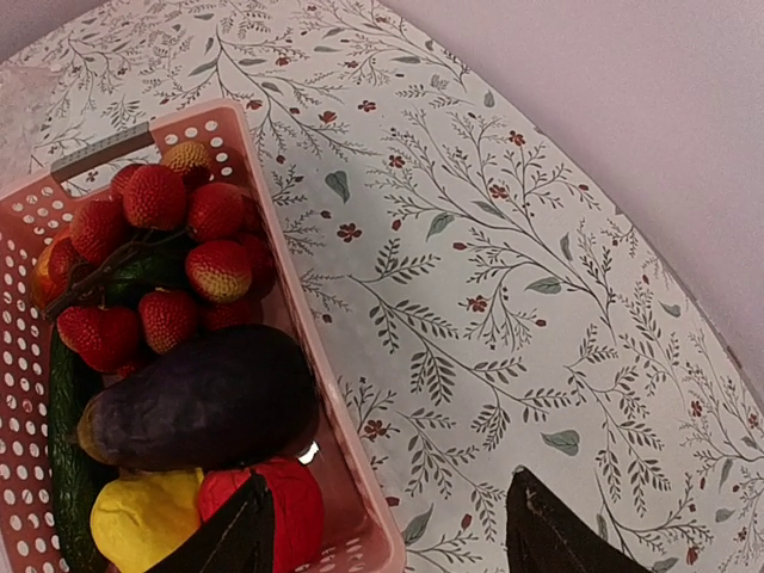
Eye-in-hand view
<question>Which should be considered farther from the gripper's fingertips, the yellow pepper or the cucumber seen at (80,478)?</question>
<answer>the cucumber</answer>
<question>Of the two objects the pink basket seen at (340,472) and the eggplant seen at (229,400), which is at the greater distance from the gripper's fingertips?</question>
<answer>the pink basket</answer>
